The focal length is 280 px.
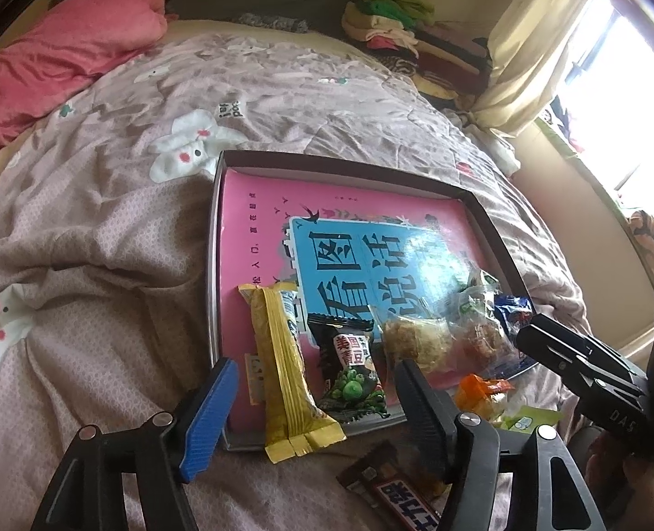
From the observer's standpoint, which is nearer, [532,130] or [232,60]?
[232,60]

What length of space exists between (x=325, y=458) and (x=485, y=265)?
0.27 meters

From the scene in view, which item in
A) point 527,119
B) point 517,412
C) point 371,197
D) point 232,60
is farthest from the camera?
point 527,119

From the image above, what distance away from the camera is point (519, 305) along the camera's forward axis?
0.22m

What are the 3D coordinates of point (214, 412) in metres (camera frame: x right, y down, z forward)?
(-0.038, 0.049, 0.080)

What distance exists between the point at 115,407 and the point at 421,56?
192.7cm

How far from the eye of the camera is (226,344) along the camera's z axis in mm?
162

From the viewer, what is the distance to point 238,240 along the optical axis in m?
0.21

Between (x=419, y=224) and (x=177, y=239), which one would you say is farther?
(x=419, y=224)

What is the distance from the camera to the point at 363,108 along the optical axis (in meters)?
0.50

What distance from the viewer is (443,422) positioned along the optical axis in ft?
0.23

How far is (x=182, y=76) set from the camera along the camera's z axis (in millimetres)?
371

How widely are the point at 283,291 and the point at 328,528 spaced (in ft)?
0.50

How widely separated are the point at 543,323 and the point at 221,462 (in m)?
0.25

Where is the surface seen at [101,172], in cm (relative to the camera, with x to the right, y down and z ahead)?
(-21.3, -9.5, 19.5)

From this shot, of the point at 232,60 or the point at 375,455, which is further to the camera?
the point at 232,60

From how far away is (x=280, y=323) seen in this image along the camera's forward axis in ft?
0.49

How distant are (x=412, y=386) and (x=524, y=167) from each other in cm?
194.7

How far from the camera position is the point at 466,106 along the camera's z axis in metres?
1.44

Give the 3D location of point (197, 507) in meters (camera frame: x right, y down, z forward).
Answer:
(-0.067, 0.124, 0.094)

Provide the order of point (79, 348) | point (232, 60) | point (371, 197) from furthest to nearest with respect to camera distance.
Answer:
point (232, 60)
point (371, 197)
point (79, 348)

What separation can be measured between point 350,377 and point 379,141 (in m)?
0.37

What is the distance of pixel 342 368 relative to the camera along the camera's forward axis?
149 millimetres
